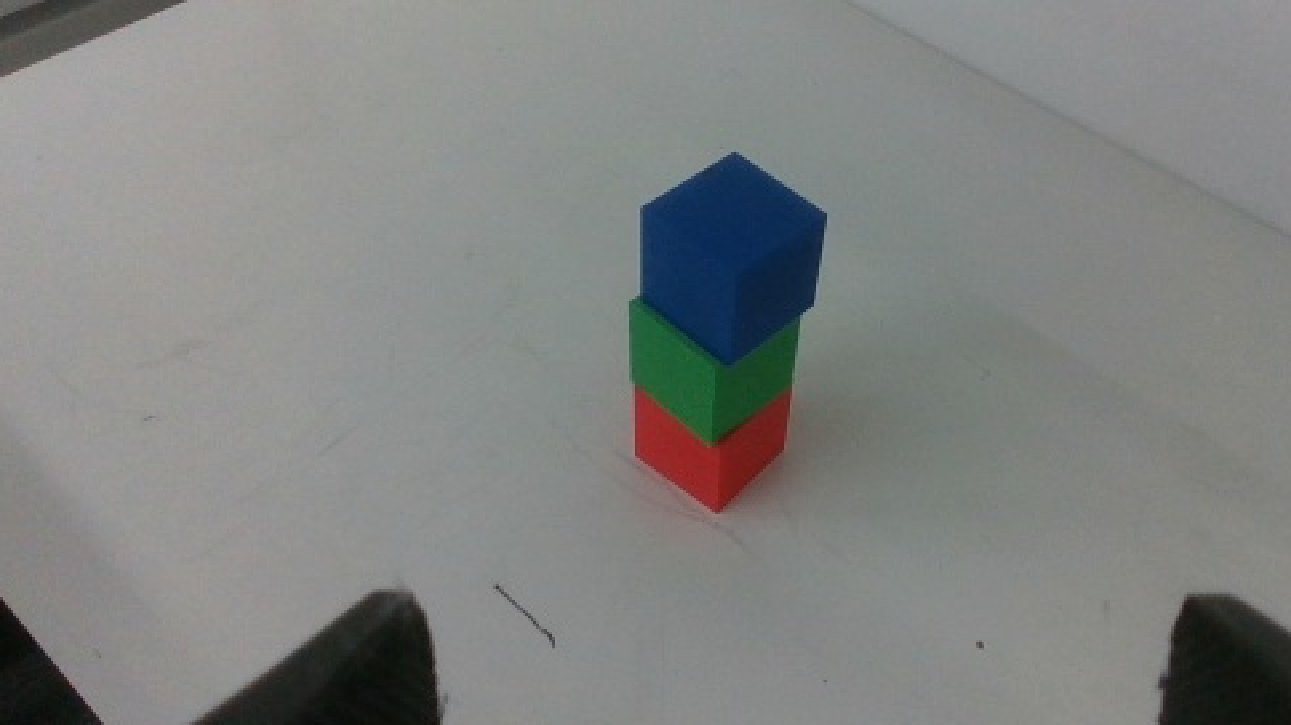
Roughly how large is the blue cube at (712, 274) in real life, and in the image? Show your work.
Actual size ≈ 7.0 cm
Opposite edges: (673, 324), (784, 184)
Apparent size = √((784 − 673)² + (324 − 184)²) = 179 px
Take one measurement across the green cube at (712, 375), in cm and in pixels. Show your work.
Actual size ≈ 6.9 cm
Opposite edges: (630, 364), (789, 386)
Apparent size = √((789 − 630)² + (386 − 364)²) = 161 px
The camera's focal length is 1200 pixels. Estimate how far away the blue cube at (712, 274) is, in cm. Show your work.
Depth = focal length × actual size ÷ apparent size = 1200 × 7.0 ÷ 179 = 46.9 cm
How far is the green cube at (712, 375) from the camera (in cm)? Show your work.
Depth = focal length × actual size ÷ apparent size = 1200 × 6.9 ÷ 161 = 51.4 cm
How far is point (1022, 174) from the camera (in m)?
0.702
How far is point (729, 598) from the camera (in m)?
0.514
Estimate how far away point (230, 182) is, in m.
0.659
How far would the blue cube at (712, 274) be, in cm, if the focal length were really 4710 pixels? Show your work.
Depth = focal length × actual size ÷ apparent size = 4710 × 7.0 ÷ 179 = 184.2 cm
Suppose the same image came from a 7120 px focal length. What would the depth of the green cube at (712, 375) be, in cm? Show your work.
Depth = focal length × actual size ÷ apparent size = 7120 × 6.9 ÷ 161 = 305.1 cm
